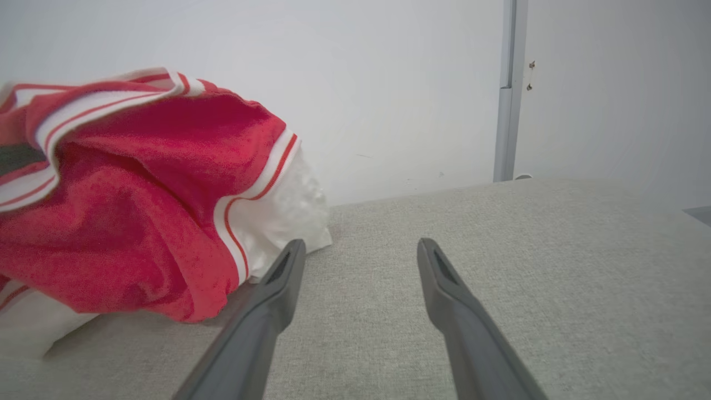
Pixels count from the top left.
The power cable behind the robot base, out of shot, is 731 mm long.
[request] Determine whether the upright metal rail at column 509, row 89 is located at a distance greater than 1 m from the camera. Return a boolean.
[reply] False
[request] depth of the surface at column 398, row 313
Use metres. Roughly is fine.
[reply] I'd say 0.21 m.
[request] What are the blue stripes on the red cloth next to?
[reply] No blue stripes; they're white and red.
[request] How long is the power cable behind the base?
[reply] 731 mm
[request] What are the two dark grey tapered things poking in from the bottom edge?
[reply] They're the gripper's two fingers.
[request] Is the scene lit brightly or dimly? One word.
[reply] Brightly
